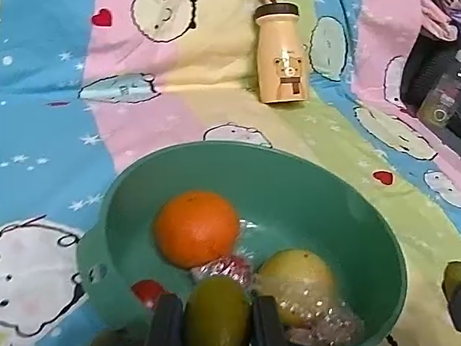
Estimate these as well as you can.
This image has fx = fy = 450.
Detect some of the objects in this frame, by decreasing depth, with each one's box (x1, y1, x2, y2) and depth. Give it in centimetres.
1. yellow bottle: [253, 2, 309, 104], 57.5 cm
2. orange fruit: [153, 191, 239, 269], 32.2 cm
3. clear plastic wrapped snack: [191, 251, 254, 292], 32.1 cm
4. red fruit: [131, 279, 167, 310], 28.9 cm

